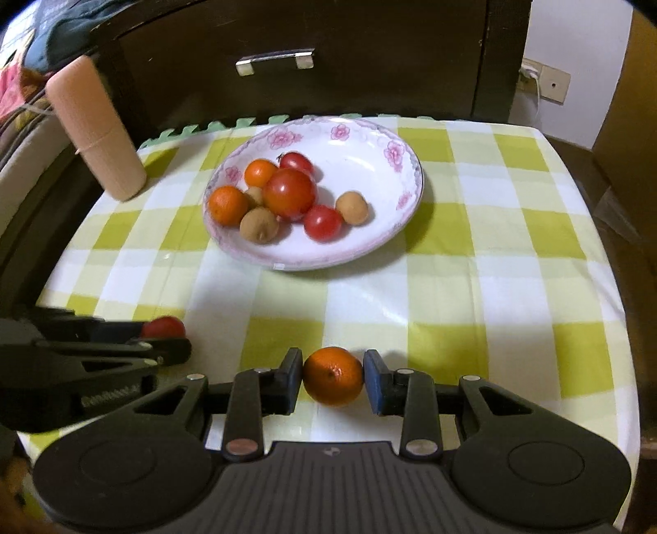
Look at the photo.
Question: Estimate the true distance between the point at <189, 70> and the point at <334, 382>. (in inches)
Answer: approx 15.9 in

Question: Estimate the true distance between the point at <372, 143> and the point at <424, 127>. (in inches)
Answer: approx 3.3 in

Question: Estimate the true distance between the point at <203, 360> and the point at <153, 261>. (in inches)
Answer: approx 4.7 in

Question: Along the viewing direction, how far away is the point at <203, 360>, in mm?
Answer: The depth is 204 mm.

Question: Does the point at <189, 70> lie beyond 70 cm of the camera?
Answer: no

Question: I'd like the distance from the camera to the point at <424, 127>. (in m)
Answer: It's roughly 0.301 m from the lens.

